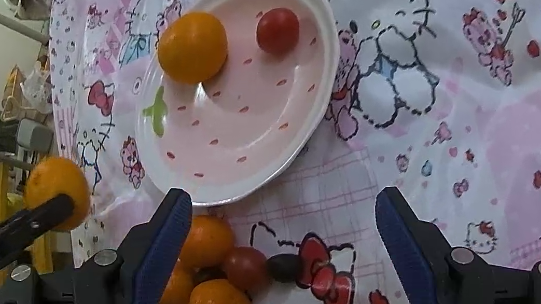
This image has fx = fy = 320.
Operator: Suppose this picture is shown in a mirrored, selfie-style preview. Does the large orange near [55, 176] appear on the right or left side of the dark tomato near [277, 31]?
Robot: right
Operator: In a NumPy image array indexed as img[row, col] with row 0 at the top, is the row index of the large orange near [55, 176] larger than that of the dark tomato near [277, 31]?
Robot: yes
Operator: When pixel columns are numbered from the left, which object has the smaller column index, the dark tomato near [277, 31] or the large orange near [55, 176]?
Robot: the large orange
